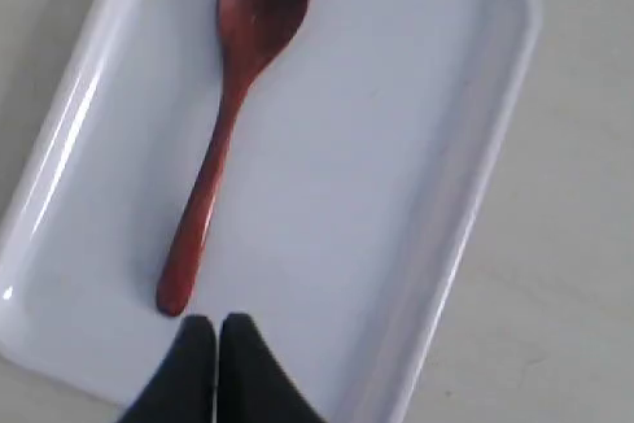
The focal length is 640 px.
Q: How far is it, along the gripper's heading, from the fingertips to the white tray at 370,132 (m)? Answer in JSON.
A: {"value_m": 0.199}
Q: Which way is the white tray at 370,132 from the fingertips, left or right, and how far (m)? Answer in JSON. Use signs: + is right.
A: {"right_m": 0.073}
